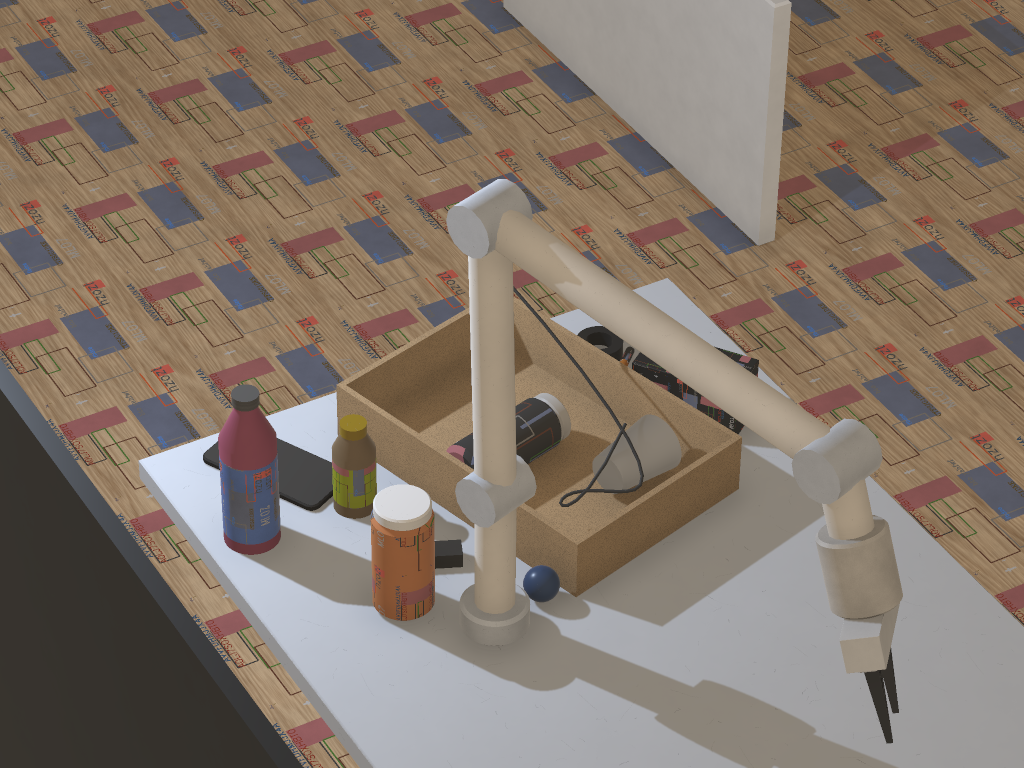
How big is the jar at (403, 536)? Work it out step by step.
Actual span ≈ 15.1 cm
Edges: (403, 484), (403, 620)
Span in the image = 620 - 484 = 136 px
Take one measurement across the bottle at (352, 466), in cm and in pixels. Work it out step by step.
Actual span ≈ 4.7 cm
Edges: (332, 466), (375, 466)
Span in the image = 375 - 332 = 43 px
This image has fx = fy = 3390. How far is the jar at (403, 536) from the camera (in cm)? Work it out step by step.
Distance = focal length * actual span / span in the image = 3390 * 15.1 / 136 = 376.4 cm
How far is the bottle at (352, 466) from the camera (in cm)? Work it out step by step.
Distance = focal length * actual span / span in the image = 3390 * 4.7 / 43 = 370.5 cm
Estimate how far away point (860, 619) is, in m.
3.15
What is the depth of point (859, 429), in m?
3.12
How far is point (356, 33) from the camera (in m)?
6.00
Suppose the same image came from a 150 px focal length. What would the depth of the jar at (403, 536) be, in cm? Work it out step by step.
Distance = focal length * actual span / span in the image = 150 * 15.1 / 136 = 16.7 cm
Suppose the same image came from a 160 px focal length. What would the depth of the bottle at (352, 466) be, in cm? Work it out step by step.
Distance = focal length * actual span / span in the image = 160 * 4.7 / 43 = 17.5 cm
